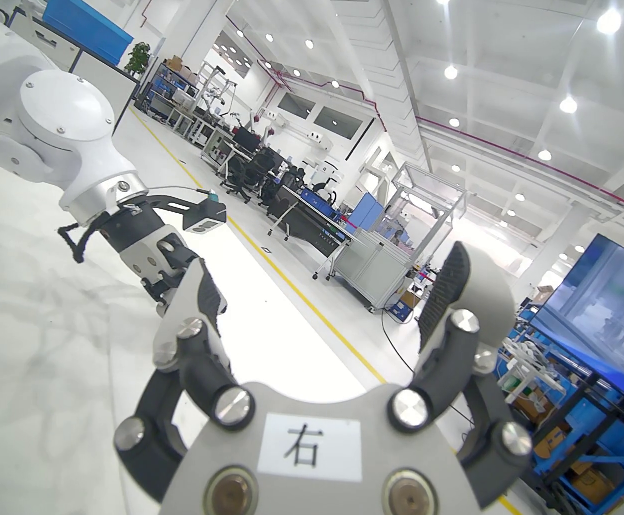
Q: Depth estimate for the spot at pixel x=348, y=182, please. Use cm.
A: Approx. 610.2 cm.
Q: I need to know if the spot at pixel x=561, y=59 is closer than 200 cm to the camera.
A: No.
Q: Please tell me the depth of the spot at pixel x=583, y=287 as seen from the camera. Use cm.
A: Approx. 135.9 cm.
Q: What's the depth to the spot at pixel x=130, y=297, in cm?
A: Approx. 33.9 cm.
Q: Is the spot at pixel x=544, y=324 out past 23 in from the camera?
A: Yes.
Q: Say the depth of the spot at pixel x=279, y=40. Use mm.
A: Approx. 4878 mm.
